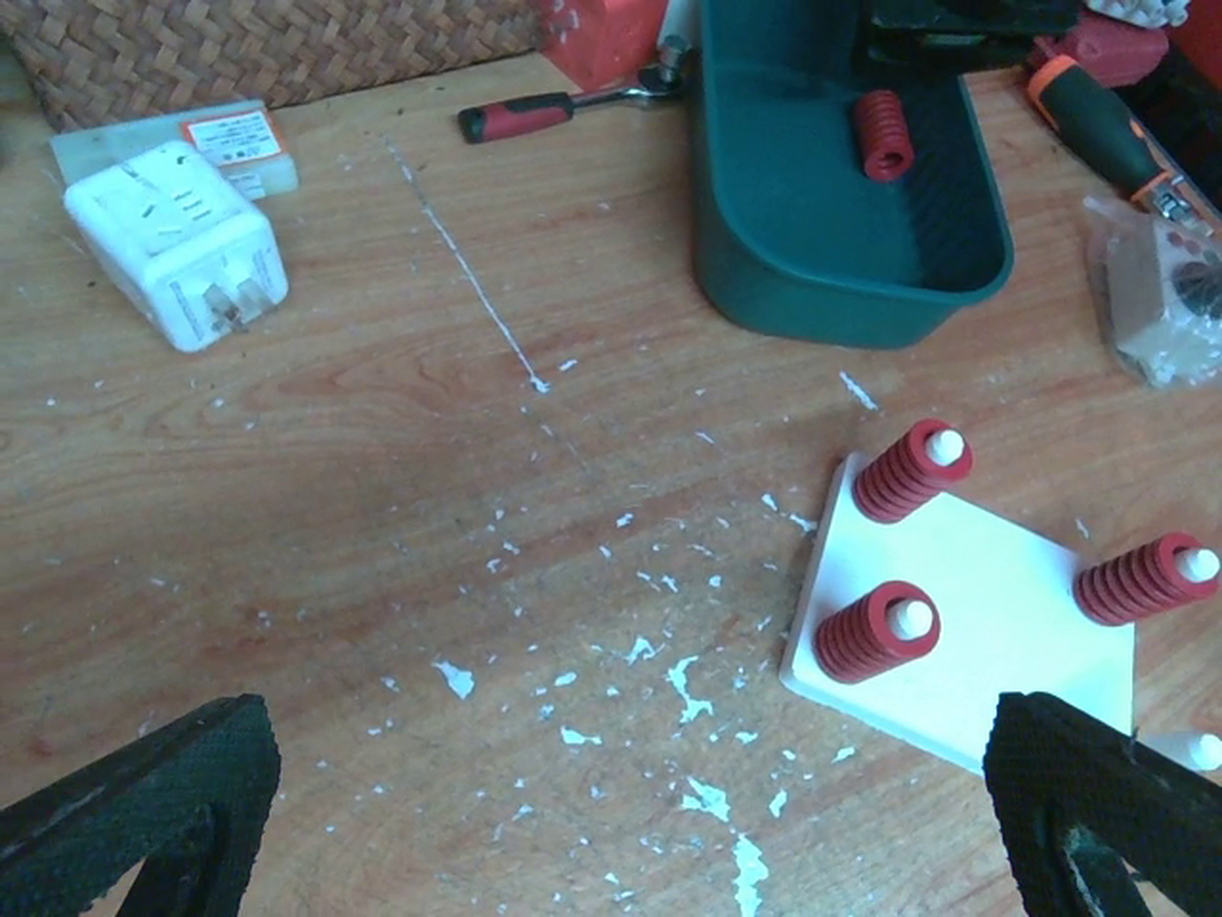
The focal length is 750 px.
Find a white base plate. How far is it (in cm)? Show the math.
Pixel: (999, 581)
Edge pixels: (811, 565), (1132, 709)
Size in the image = √((1132 − 811)² + (709 − 565)²) = 352 px
Real size ≈ 16.3 cm
Depth = focal length × real size ÷ size in the image = 750 × 16.3 ÷ 352 = 34.7 cm
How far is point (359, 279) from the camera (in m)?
0.365
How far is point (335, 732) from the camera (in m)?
0.278
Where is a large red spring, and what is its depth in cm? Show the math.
Pixel: (1165, 574)
Edge pixels: (1136, 549), (1158, 612)
Size in the image = √((1158 − 1136)² + (612 − 549)²) = 67 px
Real size ≈ 2.9 cm
Depth = focal length × real size ÷ size in the image = 750 × 2.9 ÷ 67 = 32.5 cm
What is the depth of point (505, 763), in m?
0.286
